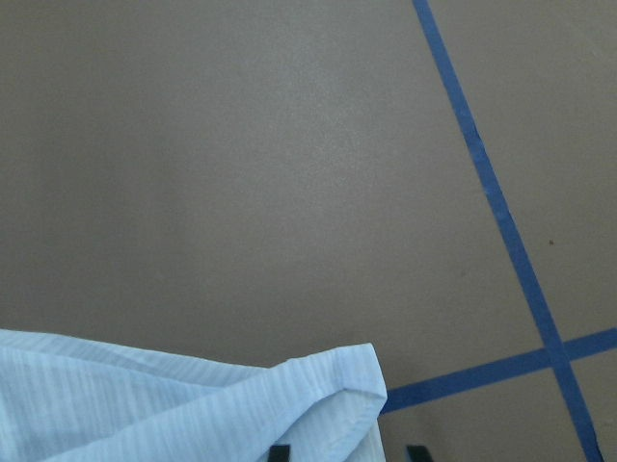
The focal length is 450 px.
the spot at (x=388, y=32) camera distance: 29 cm
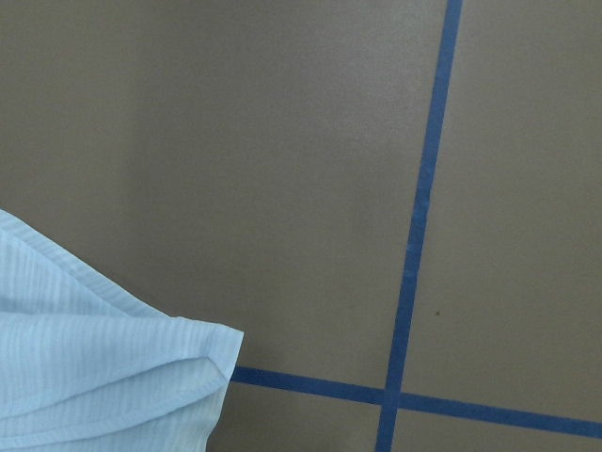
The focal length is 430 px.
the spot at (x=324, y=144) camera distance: 28 cm
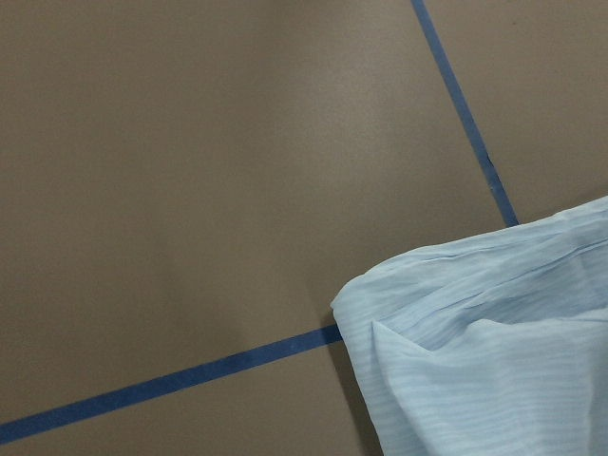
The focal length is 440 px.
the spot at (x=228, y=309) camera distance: 26 cm
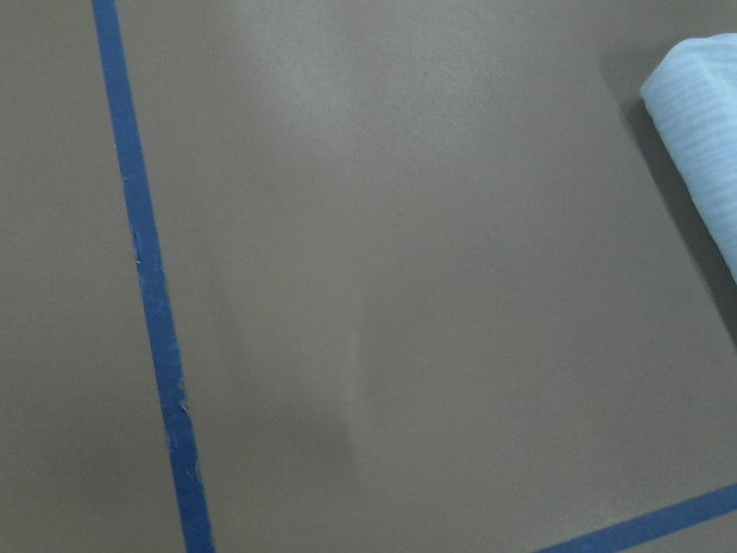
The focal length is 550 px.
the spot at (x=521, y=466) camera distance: 22 cm
